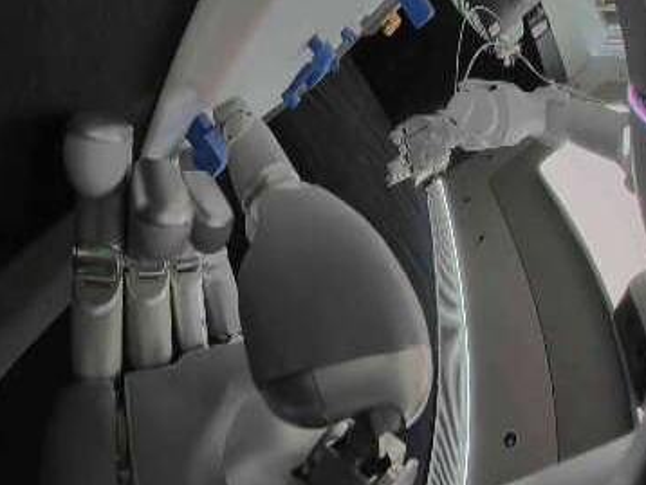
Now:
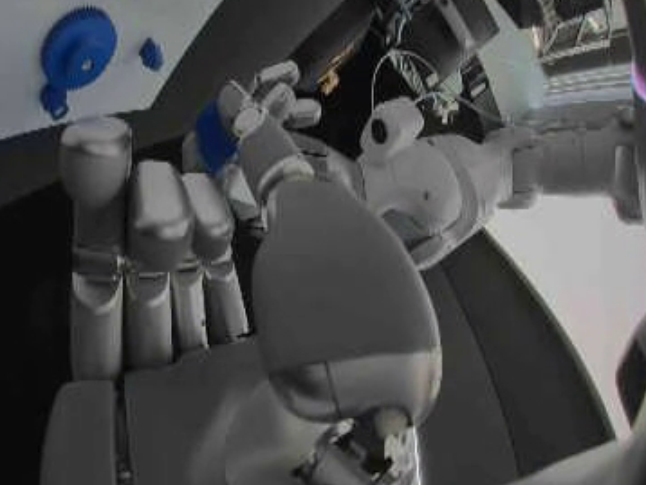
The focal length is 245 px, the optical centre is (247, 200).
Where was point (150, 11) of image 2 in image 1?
[337, 40]
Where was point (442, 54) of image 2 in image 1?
[503, 5]
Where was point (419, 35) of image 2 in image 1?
out of view
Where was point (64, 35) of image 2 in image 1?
[316, 69]
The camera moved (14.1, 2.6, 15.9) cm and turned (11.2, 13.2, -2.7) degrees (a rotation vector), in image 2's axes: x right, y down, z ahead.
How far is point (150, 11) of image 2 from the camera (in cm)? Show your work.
In image 1: (337, 40)
Lens distortion: too large to triangulate
Depth ≈ 18.2 cm
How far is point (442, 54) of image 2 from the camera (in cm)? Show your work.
In image 1: (503, 5)
Lens distortion: too large to triangulate
Depth ≈ 87.8 cm
